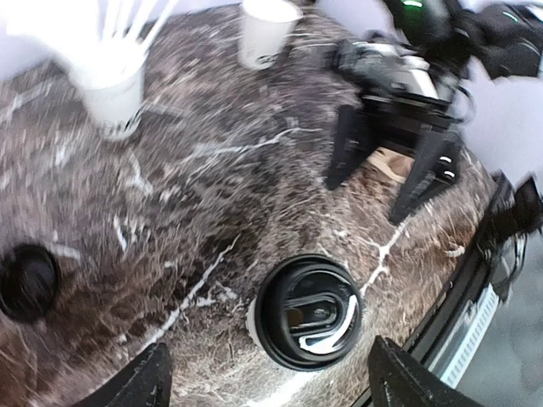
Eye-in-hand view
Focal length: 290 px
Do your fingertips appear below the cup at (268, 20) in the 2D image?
yes
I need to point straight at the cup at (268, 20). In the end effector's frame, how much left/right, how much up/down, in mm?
1 mm right, 185 mm up
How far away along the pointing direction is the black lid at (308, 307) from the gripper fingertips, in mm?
around 83 mm
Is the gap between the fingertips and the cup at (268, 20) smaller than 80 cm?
yes
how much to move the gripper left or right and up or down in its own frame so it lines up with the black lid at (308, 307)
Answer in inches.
1.1 in right, 2.1 in down
